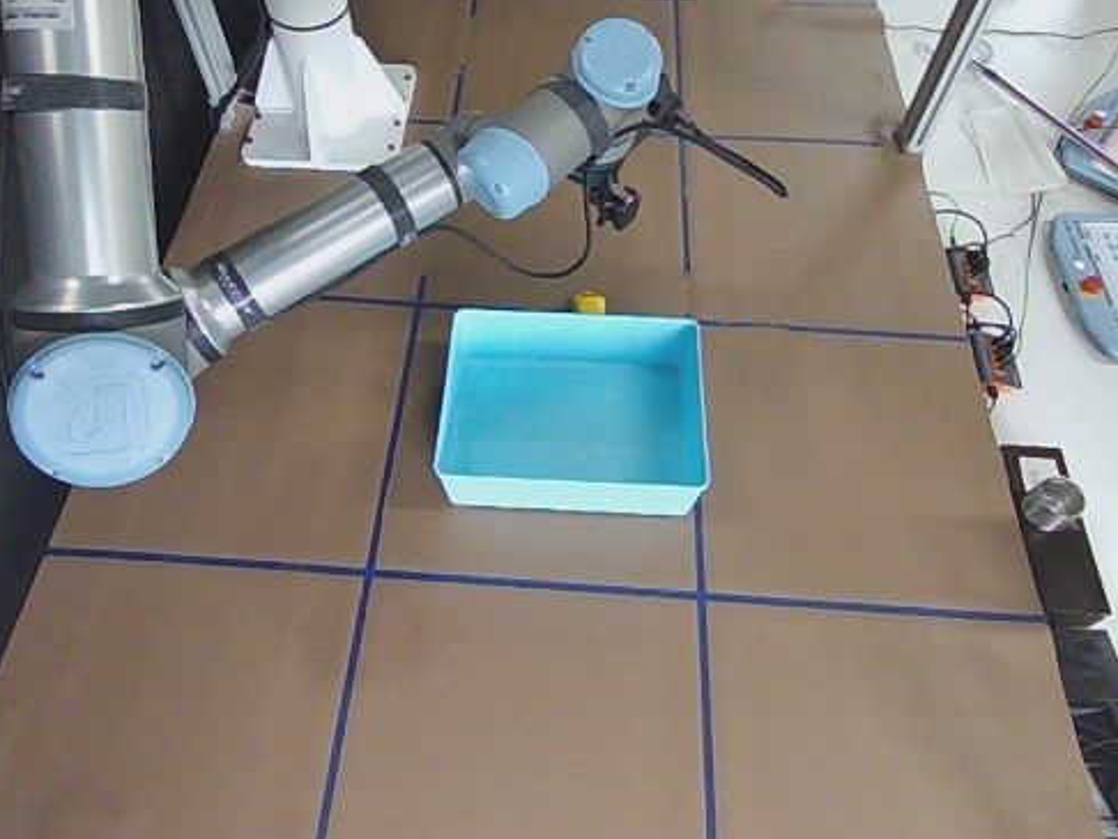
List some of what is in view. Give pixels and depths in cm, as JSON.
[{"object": "small metal cup", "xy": [1050, 504], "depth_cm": 108.3}, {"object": "black power strip", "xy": [997, 368], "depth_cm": 127.6}, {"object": "white folded cloth", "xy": [1001, 148], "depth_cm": 159.2}]
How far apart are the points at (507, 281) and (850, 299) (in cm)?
51.1
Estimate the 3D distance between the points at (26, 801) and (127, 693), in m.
0.131
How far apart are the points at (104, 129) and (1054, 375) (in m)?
1.332
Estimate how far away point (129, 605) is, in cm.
100.4
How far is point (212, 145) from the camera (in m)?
1.443
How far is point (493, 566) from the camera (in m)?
1.027
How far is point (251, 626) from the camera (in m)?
0.986
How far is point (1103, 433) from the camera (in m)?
1.257
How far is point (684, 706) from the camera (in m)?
0.936
